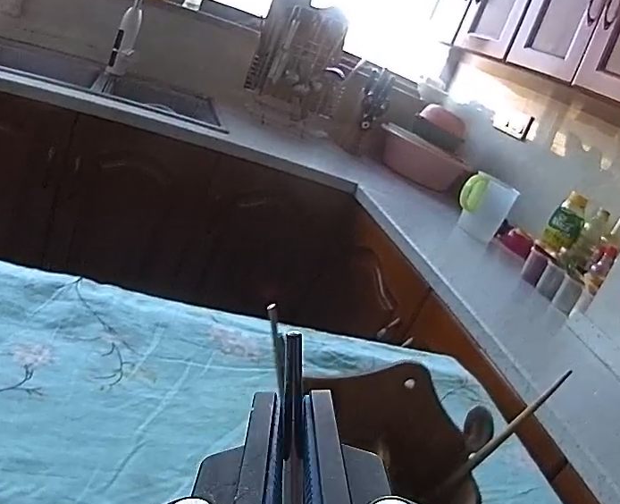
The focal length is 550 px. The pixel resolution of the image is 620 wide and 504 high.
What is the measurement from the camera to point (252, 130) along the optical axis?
148.7 cm

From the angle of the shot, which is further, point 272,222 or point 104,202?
point 272,222

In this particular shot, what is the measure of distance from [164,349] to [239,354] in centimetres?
9.1

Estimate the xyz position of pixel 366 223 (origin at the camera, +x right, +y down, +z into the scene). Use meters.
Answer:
(0.135, -0.067, 1.314)

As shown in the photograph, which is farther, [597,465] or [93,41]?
[93,41]

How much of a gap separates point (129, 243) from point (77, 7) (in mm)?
806

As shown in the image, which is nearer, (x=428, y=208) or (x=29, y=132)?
(x=29, y=132)

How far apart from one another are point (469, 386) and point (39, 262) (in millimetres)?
1062

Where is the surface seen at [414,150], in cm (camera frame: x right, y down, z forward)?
(33.5, -32.6, 173.3)

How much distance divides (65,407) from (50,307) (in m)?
0.147

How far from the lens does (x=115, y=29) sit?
154.9cm

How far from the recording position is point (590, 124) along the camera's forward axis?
141.1 cm

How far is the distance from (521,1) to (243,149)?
883 mm

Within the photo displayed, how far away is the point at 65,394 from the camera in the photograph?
1.451ft

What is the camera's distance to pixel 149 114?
47.77 inches

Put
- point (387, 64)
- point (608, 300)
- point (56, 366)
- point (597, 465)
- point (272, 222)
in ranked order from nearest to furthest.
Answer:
point (56, 366) < point (597, 465) < point (608, 300) < point (272, 222) < point (387, 64)

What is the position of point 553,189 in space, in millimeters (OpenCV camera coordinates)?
(713, -187, 1500)

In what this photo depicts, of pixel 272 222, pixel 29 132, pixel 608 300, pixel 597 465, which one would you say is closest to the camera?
pixel 597 465

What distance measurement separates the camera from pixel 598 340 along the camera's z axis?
989 mm

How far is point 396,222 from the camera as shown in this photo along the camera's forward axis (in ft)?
3.957

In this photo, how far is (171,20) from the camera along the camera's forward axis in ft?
5.174

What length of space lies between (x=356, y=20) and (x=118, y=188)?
1165mm

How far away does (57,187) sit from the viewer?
1.208 meters
